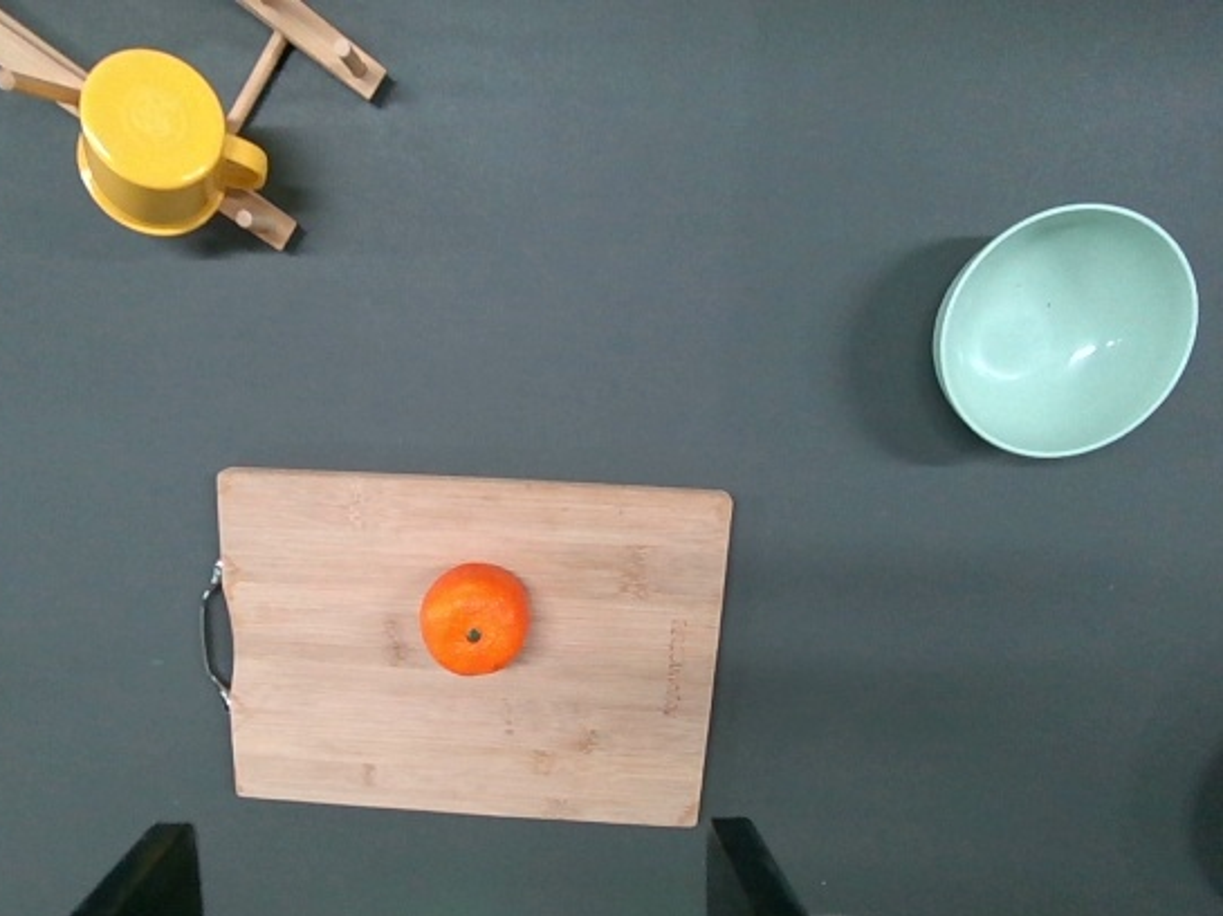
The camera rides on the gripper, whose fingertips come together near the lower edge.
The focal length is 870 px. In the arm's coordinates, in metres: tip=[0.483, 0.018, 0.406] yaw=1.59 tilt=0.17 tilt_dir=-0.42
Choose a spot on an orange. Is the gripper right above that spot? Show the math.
Orange: pixel (476, 605)
Where the gripper would land: (542, 492)
Offset right in the picture ≈ -0.037 m
Offset up in the picture ≈ -0.059 m
Picture right, in the arm's axes = (cos(yaw), sin(yaw)) = (cos(1.59), sin(1.59)) = (-0.019, 1.000)
Picture up, in the arm's axes = (-sin(yaw), cos(yaw)) = (-1.000, -0.019)
Move = offset right × picture right + offset up × picture up = -0.037 × (-0.019, 1.000) + (-0.059) × (-1.000, -0.019) = (0.060, -0.036) m
New position = tip + move = (0.483, 0.018) + (0.060, -0.036) = (0.543, -0.018) m
Length of the move = √(0.060² + (-0.036)²) = 0.070 m
Lined up (within 0.02 m)? 0.070 ≥ 0.02, so no
